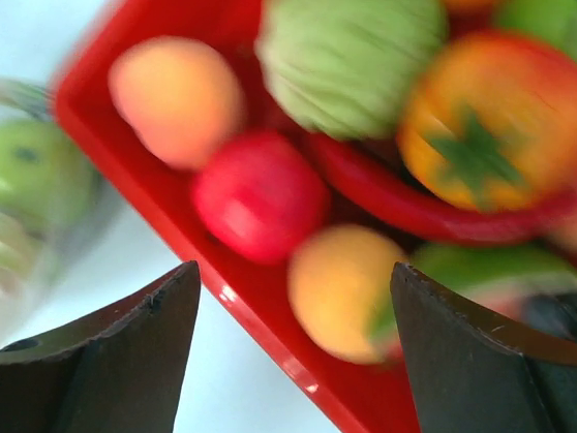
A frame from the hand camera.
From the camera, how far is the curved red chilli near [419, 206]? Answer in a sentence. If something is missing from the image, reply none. It's roughly 0.210 m from the lens.
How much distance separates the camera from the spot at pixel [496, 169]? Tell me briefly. About 0.166 m from the camera.
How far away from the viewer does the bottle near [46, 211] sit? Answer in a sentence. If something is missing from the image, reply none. none
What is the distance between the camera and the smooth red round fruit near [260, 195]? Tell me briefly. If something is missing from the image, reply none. Approximately 0.220 m.
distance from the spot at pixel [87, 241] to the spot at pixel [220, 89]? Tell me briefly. Around 0.189 m, point to point.
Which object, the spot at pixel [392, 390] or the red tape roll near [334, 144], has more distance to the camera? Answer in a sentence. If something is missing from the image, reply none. none
